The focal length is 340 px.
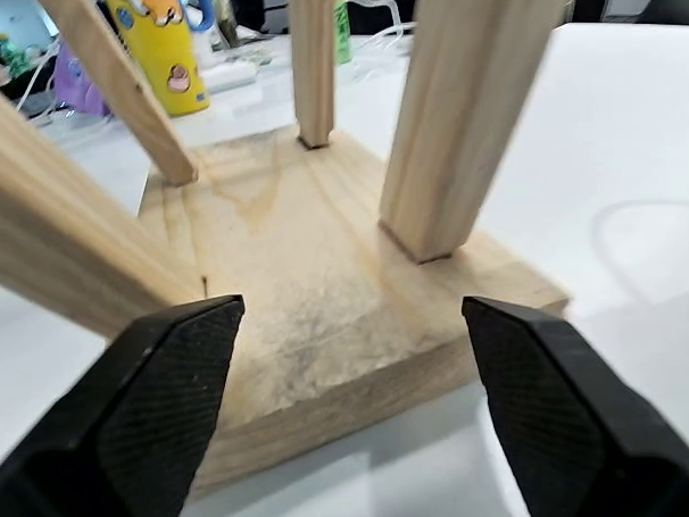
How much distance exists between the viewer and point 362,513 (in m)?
0.096

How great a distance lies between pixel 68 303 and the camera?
0.250 feet

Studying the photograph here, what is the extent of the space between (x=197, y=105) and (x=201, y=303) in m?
0.518

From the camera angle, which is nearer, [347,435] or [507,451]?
[507,451]

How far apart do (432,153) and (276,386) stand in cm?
8.8

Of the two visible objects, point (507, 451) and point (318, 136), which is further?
point (318, 136)

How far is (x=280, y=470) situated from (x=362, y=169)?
155 mm

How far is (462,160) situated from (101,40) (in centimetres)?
18.9

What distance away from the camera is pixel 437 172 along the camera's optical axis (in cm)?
11.6

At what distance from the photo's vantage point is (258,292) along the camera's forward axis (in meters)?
0.124

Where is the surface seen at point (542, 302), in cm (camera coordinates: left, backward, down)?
(-6.0, -10.4, 1.4)

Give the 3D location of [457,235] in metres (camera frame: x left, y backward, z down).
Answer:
(-0.043, -0.130, -0.008)

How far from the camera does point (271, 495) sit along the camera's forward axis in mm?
102

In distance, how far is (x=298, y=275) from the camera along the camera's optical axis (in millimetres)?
130

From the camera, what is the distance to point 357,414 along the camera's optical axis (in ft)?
0.353

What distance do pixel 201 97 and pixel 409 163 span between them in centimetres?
48.5

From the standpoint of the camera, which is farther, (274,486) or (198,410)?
(274,486)

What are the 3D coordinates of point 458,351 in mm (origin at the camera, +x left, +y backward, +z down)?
(-34, -101, 28)

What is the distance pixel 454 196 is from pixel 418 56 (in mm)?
44

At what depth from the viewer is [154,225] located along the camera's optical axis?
17.7cm

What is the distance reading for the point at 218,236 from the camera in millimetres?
160

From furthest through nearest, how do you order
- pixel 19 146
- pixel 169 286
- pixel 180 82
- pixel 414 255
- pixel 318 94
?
pixel 180 82 → pixel 318 94 → pixel 414 255 → pixel 169 286 → pixel 19 146

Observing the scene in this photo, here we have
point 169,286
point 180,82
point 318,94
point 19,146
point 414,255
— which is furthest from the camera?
point 180,82
